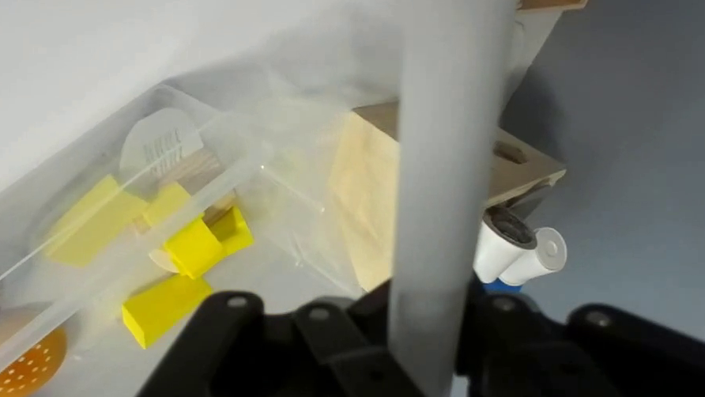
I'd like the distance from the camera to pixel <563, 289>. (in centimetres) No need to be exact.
75 centimetres

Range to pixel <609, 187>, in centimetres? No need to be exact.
69 centimetres

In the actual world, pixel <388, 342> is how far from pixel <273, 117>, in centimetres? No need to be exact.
33 centimetres

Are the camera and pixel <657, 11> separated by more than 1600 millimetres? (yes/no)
No

